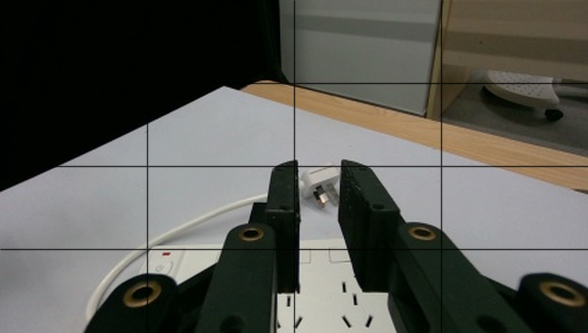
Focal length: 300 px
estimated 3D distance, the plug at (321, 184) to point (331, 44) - 1367 millimetres
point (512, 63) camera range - 1151 millimetres
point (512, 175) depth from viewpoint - 302 millimetres
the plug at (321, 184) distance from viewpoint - 288 millimetres
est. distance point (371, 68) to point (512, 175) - 1246 millimetres
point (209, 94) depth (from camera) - 559 millimetres
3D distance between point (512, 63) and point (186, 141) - 1280 millimetres
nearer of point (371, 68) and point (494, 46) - point (494, 46)
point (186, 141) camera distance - 433 millimetres
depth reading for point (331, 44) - 1496 millimetres
